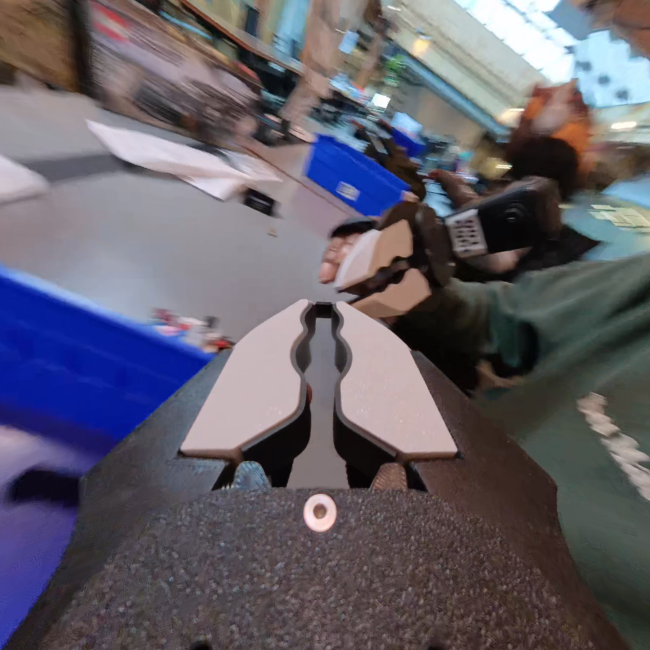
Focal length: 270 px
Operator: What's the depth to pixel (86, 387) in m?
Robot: Roughly 0.157 metres.
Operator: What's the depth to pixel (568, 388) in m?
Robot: Roughly 0.273 metres.
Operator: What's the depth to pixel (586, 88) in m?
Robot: Roughly 3.833 metres.
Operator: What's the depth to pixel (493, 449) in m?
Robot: Roughly 0.064 metres.
